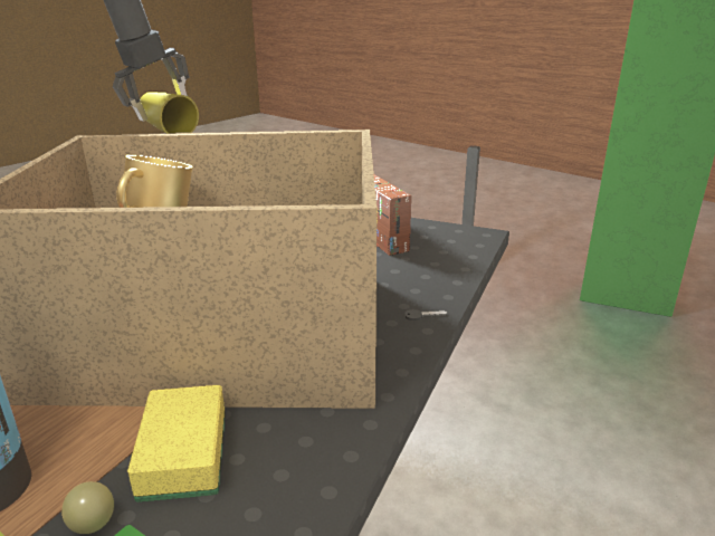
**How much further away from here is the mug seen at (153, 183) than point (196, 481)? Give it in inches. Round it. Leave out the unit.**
7

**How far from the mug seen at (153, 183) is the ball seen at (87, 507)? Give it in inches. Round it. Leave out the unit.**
14

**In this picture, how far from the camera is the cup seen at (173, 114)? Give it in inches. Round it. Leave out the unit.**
39

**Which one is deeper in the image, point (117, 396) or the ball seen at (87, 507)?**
point (117, 396)

